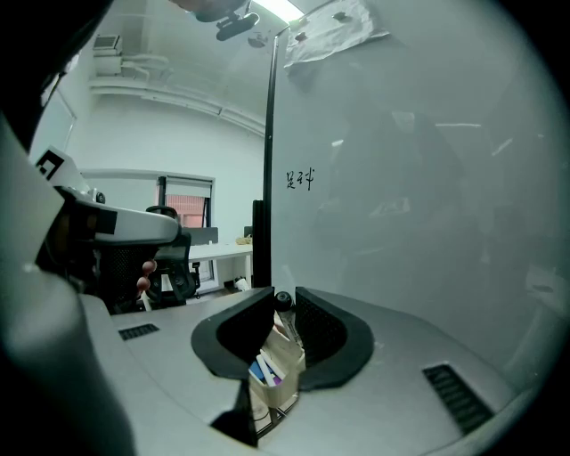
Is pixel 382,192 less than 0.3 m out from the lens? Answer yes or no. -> Yes.
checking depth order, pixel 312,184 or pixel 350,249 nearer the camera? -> Pixel 350,249.
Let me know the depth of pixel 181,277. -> About 0.974 m.
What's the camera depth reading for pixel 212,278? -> About 2.166 m.
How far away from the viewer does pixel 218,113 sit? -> About 1.664 m.
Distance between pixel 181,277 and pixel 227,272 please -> About 1.196 m.
